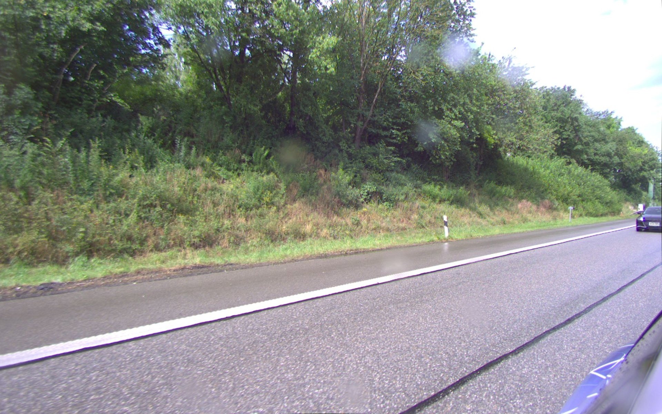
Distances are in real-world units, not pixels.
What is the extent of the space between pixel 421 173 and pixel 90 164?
20.0m

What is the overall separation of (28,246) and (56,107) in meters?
6.09

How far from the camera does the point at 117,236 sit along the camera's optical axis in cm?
930

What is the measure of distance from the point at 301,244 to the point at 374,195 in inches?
278

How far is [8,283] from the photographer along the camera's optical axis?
20.6 ft

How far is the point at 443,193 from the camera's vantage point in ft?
74.2

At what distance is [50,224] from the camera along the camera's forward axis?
8.64 m

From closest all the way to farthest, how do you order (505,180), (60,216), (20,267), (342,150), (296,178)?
(20,267)
(60,216)
(296,178)
(342,150)
(505,180)

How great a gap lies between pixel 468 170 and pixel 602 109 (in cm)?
5243

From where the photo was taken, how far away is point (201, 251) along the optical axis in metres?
10.3

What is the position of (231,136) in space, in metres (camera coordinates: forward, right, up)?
(16.09, -4.45, 3.03)

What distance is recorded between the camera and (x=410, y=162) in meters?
24.5

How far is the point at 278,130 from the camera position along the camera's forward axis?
61.7ft

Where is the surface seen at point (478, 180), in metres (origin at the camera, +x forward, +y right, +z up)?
(29.91, 13.23, 1.86)

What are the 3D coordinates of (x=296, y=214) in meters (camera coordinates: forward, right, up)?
(14.23, -1.26, -0.44)

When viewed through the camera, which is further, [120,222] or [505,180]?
[505,180]

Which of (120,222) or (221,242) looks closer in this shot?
(120,222)

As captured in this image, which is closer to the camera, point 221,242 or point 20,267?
point 20,267

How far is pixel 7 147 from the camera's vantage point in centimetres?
968

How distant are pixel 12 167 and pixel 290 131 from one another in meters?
12.8

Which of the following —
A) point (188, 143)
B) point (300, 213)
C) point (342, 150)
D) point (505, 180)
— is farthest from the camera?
point (505, 180)

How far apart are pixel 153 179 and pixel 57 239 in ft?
9.90

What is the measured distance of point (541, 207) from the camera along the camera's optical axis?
101 feet
